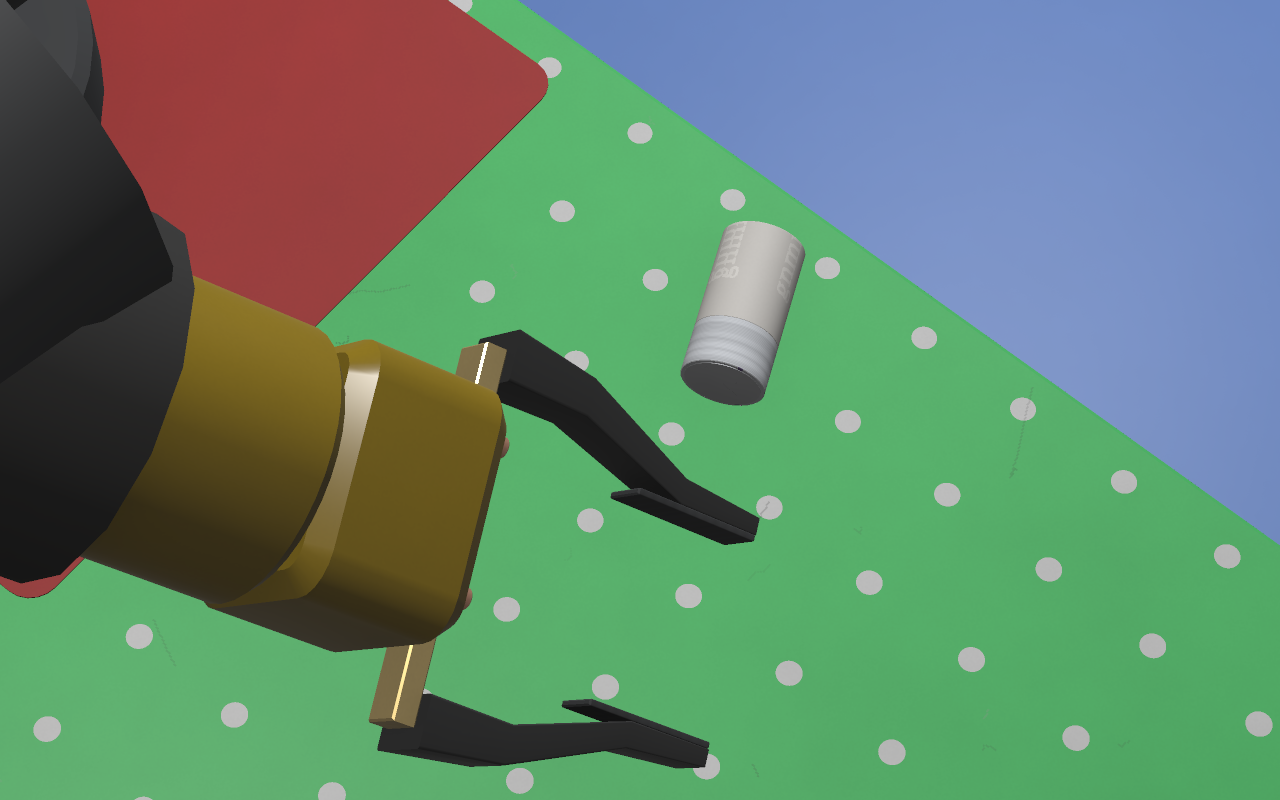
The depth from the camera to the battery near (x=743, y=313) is 966 mm.
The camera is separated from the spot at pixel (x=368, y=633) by 688 mm.
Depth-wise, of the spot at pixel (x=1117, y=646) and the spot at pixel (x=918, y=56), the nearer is the spot at pixel (x=1117, y=646).
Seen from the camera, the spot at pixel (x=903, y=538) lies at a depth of 961 mm.
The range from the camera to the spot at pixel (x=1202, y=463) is 1960 mm.
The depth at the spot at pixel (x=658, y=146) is 1022 mm.
